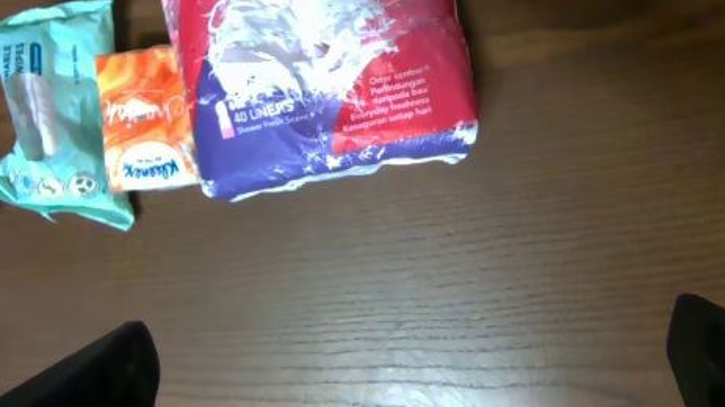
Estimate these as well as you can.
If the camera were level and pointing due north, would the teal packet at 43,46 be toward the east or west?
west

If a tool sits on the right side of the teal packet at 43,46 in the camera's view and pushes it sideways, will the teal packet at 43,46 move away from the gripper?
yes

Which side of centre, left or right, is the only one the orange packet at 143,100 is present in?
left

